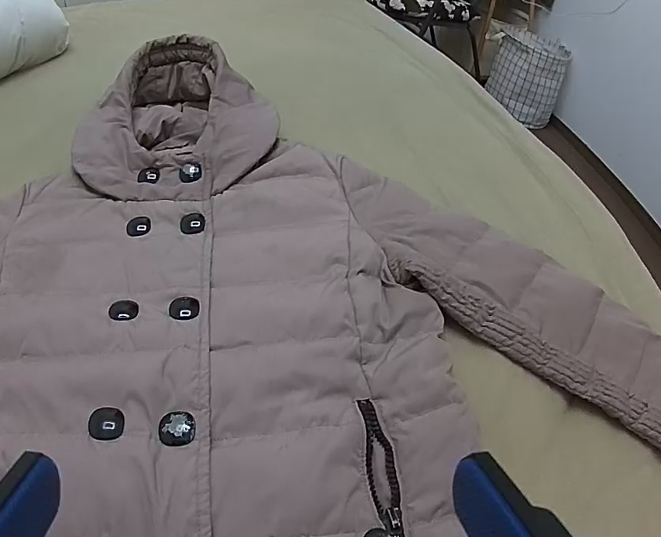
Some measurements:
Checking: how far is point (x=579, y=330) from my camera right now? Measure in cm. Return JSON. Answer: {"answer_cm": 41.9}
Estimate the camera's range to point (x=214, y=123). Measure in cm. Return JSON. Answer: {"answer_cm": 55.2}
Nearer to camera: point (x=237, y=385), or point (x=509, y=34)? Return JSON. Answer: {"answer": "point (x=237, y=385)"}
